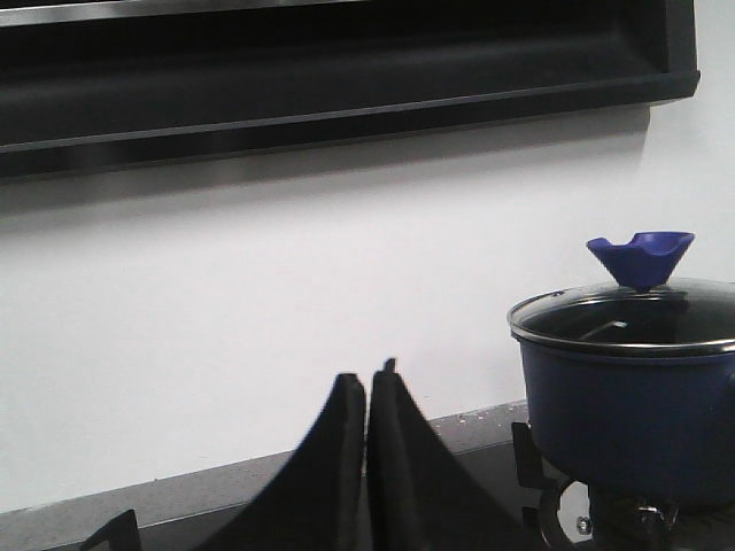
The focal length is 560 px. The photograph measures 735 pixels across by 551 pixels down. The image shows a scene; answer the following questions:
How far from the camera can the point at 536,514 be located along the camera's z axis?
413mm

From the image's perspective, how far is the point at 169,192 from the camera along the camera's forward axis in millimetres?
545

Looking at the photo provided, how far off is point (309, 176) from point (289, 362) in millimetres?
192

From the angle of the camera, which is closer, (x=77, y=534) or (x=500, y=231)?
(x=77, y=534)

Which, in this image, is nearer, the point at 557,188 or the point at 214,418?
the point at 214,418

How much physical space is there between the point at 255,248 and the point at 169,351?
130 millimetres

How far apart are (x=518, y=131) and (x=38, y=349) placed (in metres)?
0.530

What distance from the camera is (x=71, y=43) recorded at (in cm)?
48.7

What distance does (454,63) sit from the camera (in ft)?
1.854

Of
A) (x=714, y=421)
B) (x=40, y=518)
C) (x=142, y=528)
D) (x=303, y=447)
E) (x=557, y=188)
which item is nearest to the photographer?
(x=303, y=447)

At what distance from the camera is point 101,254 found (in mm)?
535

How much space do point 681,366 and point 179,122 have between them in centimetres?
42.4

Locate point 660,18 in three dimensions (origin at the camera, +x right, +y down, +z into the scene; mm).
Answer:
(292, -231, 567)

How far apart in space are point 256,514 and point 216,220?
1.692 ft

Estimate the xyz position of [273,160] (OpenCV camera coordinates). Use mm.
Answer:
(-95, -91, 566)

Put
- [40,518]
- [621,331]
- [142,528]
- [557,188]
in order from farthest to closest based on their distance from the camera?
[557,188] → [40,518] → [142,528] → [621,331]

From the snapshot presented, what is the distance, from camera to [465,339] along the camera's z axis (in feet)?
2.033

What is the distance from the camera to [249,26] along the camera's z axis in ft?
1.714

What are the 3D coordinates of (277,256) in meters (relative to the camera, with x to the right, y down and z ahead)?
(-0.092, 0.006, 0.569)

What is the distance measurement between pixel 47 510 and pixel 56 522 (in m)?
0.036

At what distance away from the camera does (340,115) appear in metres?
0.507

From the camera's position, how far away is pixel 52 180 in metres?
0.523

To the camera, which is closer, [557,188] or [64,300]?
[64,300]
